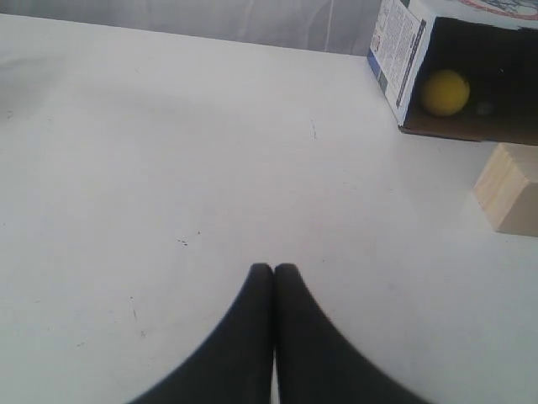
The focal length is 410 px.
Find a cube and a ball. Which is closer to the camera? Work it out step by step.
Cube: at (510, 189), depth ≈ 36.2 cm
Ball: at (445, 92), depth ≈ 46.8 cm
Compare the depths: 36.2 < 46.8
Answer: cube
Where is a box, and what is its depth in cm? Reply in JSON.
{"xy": [401, 50], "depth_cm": 50.0}
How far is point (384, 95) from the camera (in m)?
0.578
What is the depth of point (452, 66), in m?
0.446
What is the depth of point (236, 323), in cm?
8.4
